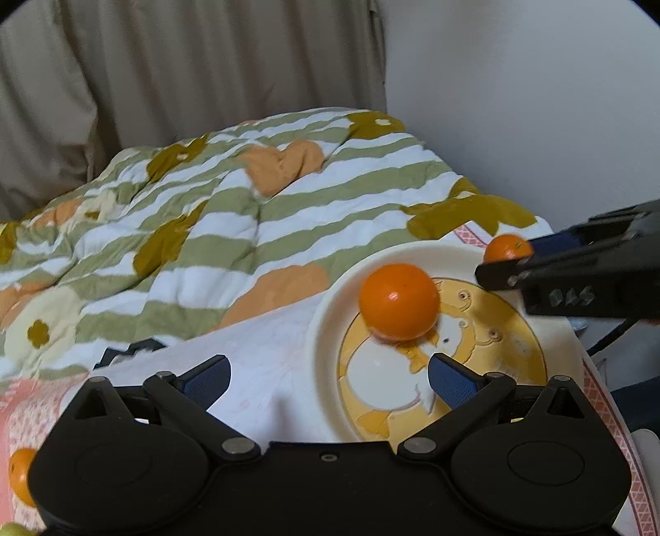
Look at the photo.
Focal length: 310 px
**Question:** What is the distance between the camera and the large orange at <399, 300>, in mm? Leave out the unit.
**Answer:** 200

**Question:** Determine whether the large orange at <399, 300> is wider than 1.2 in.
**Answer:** Yes

